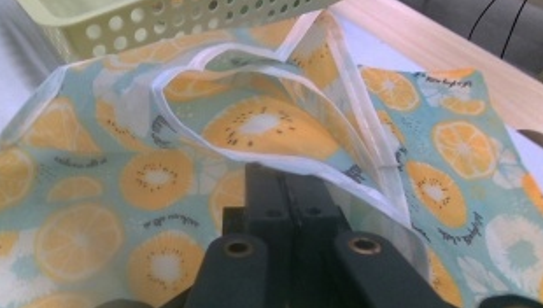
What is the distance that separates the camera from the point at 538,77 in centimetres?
134.4

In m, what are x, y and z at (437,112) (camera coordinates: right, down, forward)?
(0.124, -0.031, 0.297)

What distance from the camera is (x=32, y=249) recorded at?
20.5cm

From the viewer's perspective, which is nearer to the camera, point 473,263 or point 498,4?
point 473,263

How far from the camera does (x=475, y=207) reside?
0.25 m

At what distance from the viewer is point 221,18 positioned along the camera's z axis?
29.5 centimetres

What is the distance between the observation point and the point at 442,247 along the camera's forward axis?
9.18 inches

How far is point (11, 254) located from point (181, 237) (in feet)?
0.32

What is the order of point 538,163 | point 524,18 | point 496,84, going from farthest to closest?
point 524,18 → point 496,84 → point 538,163

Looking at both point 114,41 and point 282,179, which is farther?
point 114,41

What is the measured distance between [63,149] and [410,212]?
0.720 ft

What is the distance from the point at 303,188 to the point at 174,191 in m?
0.16

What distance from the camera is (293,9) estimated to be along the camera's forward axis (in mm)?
349

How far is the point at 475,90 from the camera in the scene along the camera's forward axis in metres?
0.31

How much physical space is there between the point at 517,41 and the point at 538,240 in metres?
1.53

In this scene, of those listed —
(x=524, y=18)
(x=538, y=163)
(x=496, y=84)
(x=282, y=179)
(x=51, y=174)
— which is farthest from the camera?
(x=524, y=18)

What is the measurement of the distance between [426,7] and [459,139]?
1505 mm

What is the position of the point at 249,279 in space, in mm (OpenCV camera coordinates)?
(-4, 20, 61)

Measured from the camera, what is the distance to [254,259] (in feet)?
0.22

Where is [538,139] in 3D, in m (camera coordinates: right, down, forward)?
(0.215, -0.012, 0.323)

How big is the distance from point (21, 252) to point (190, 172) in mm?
106

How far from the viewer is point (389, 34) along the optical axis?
39.4cm
